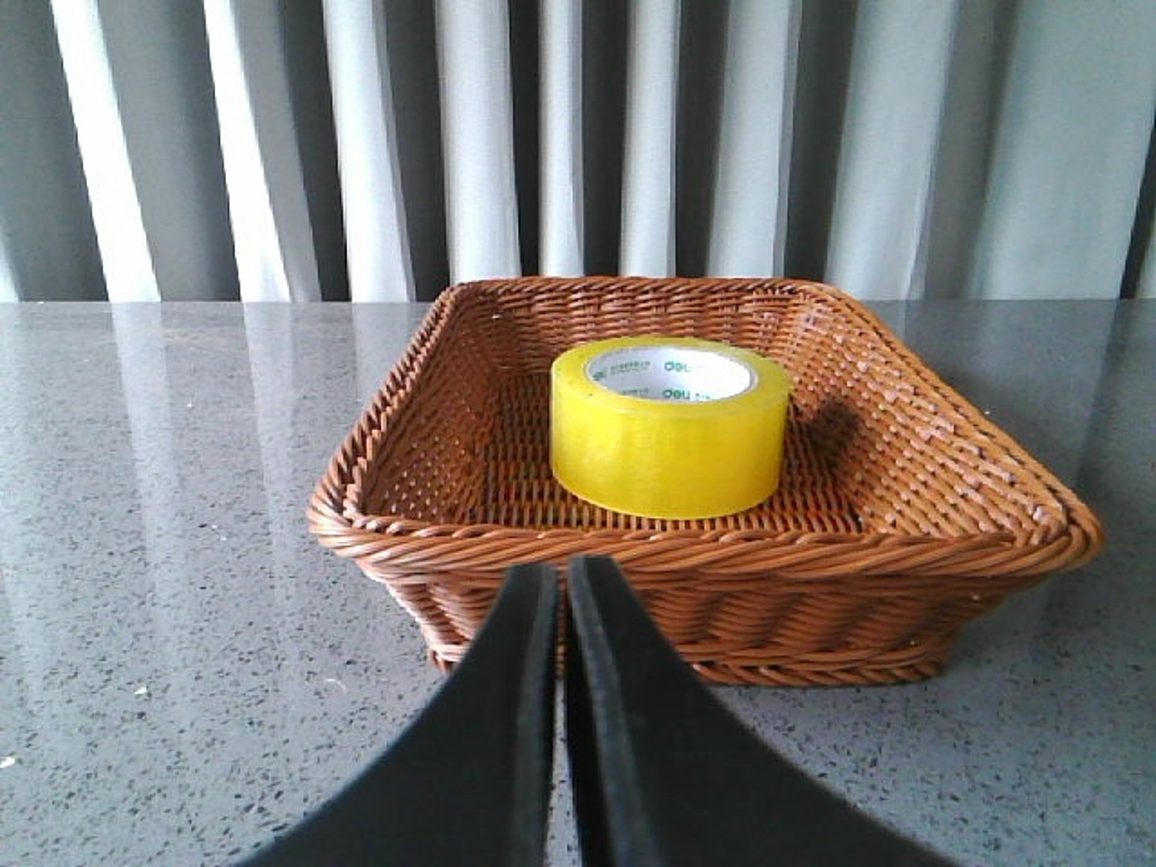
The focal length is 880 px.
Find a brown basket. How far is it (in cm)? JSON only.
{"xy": [909, 515], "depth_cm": 35.2}
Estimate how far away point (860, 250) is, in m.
0.773
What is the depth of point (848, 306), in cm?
50.5
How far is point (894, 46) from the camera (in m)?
0.705
